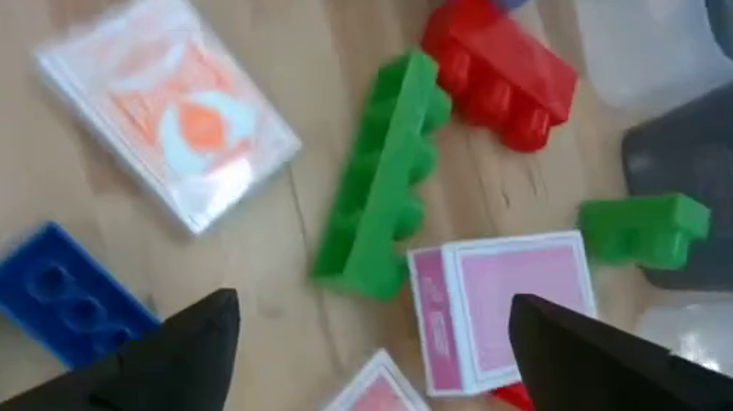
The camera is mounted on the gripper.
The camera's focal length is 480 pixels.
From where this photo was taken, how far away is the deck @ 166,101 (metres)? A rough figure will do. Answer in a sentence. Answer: The distance between the lens and the deck @ 166,101 is 0.20 m.
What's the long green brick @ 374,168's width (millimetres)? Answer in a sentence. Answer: The true width of the long green brick @ 374,168 is 39 mm.
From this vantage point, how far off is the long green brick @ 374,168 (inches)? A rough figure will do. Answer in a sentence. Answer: The long green brick @ 374,168 has a depth from the camera of 9 in.
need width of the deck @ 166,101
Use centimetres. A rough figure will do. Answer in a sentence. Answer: The physical width of the deck @ 166,101 comes out to 9 cm.
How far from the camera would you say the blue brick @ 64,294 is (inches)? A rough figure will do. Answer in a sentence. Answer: The depth of the blue brick @ 64,294 is 7 in.
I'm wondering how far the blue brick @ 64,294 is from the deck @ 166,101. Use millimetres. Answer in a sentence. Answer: The real-world distance between the deck @ 166,101 and the blue brick @ 64,294 is approximately 85 mm.
